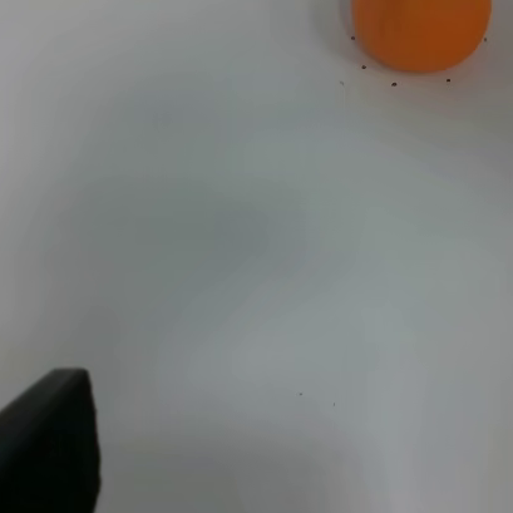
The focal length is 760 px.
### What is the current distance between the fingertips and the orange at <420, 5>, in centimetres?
Estimated at 34.7 cm.

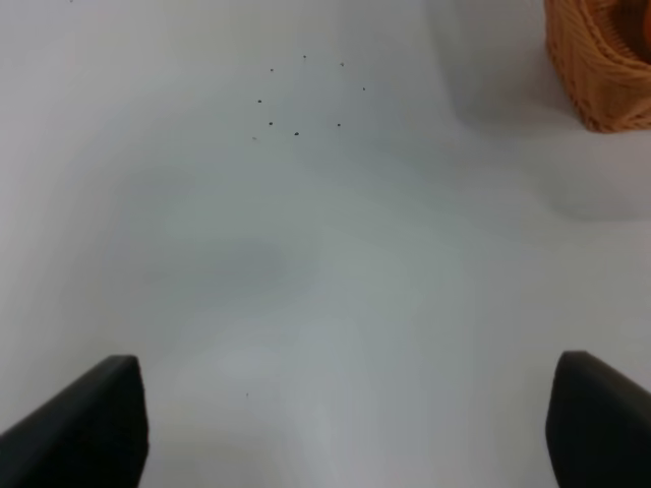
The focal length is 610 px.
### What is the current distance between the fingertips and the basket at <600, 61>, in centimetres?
Estimated at 32.8 cm.

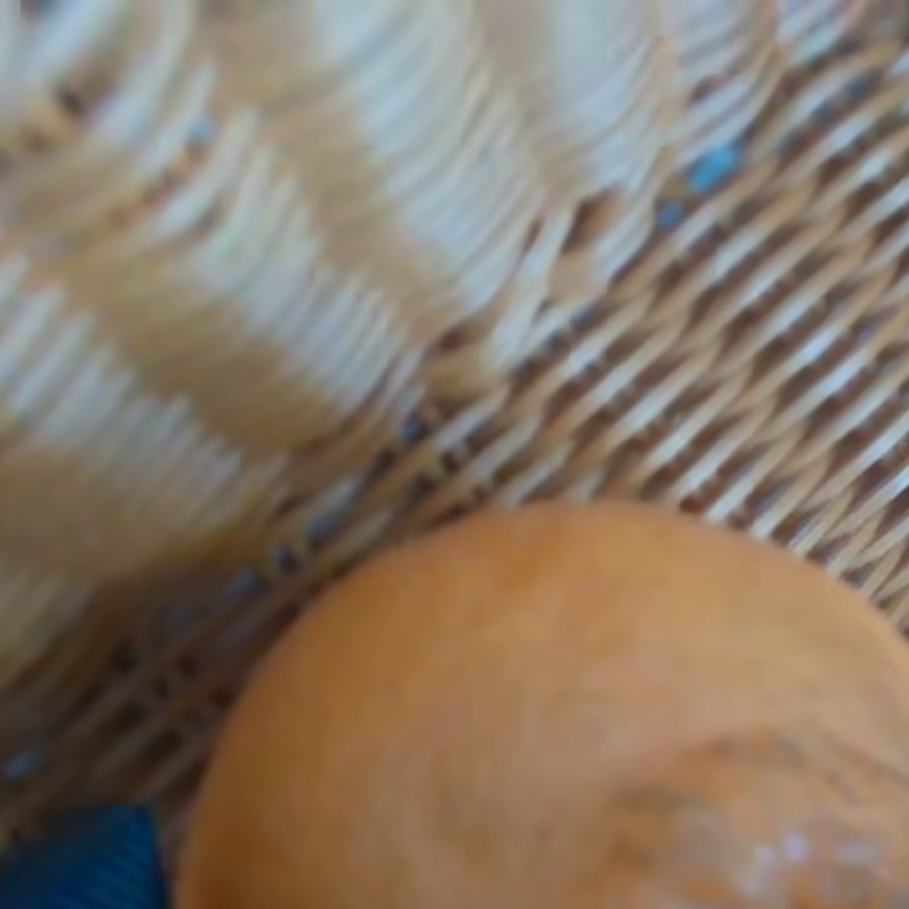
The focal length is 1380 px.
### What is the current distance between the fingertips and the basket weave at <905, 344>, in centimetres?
Estimated at 9.3 cm.

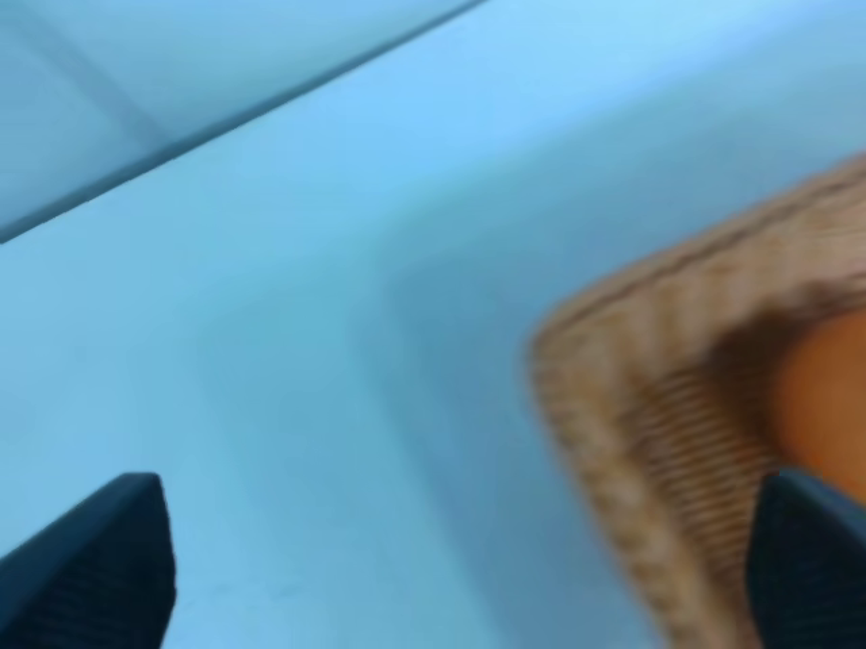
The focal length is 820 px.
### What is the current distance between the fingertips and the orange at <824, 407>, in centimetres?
Estimated at 25.4 cm.

